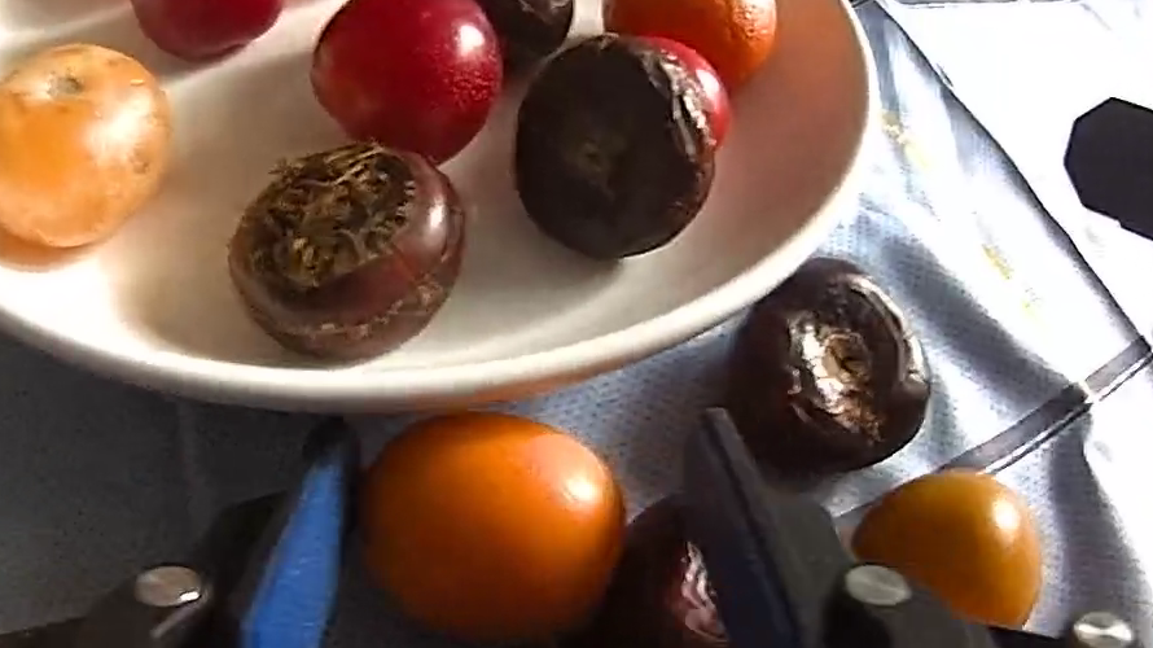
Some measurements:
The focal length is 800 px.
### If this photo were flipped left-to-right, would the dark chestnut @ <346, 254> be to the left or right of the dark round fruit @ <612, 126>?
right

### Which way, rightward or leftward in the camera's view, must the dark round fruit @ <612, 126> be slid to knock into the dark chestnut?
leftward

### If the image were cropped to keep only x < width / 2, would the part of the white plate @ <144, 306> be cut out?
no

